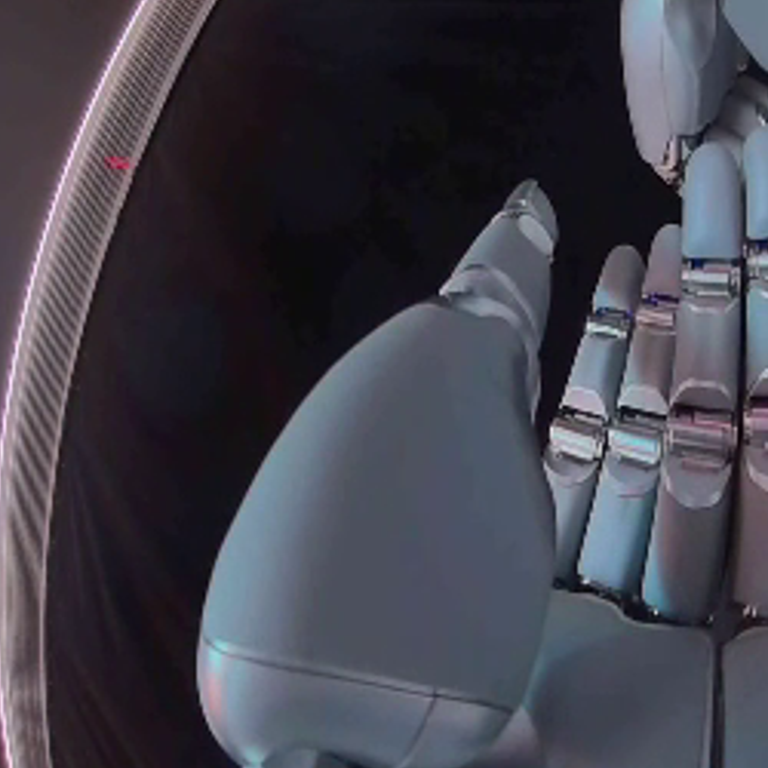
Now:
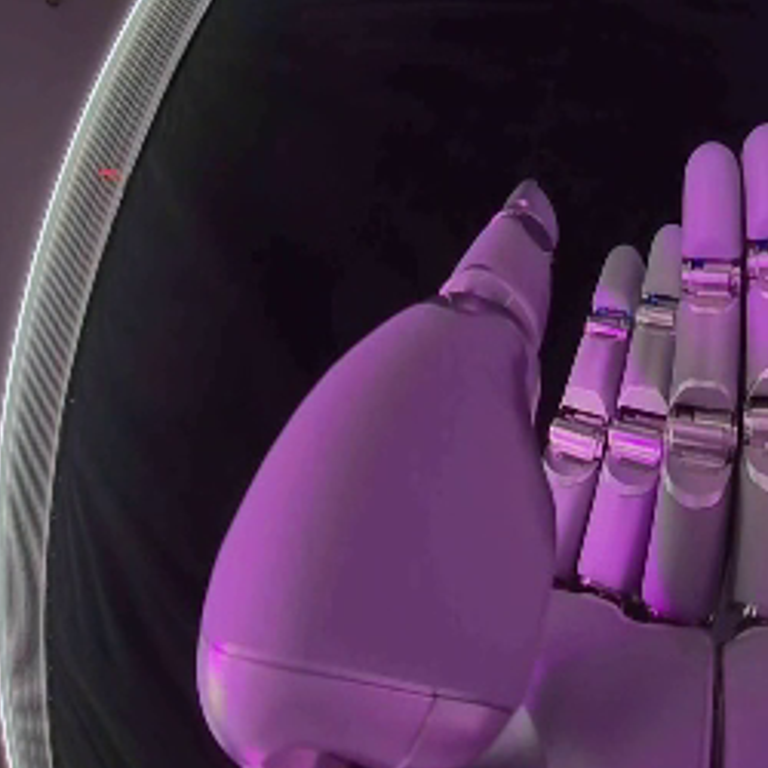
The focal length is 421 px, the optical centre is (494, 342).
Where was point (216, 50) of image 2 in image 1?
[224, 44]
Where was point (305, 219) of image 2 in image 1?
[311, 216]
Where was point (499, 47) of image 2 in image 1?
[506, 49]
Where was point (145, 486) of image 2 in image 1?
[148, 477]
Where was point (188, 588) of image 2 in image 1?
[189, 579]
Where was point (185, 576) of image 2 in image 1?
[187, 566]
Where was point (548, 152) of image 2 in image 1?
[554, 155]
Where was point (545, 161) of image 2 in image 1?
[547, 162]
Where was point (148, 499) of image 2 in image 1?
[151, 489]
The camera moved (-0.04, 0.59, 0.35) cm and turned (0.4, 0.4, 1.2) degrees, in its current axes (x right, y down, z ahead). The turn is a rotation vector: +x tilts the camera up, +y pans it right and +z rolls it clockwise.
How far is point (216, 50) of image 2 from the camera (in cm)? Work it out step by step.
Same point in image 1: (224, 44)
Lens distortion: too large to triangulate
Estimated depth ≈ 83.1 cm
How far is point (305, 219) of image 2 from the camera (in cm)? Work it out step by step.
Same point in image 1: (311, 216)
Lens distortion: too large to triangulate
Estimated depth ≈ 66.4 cm
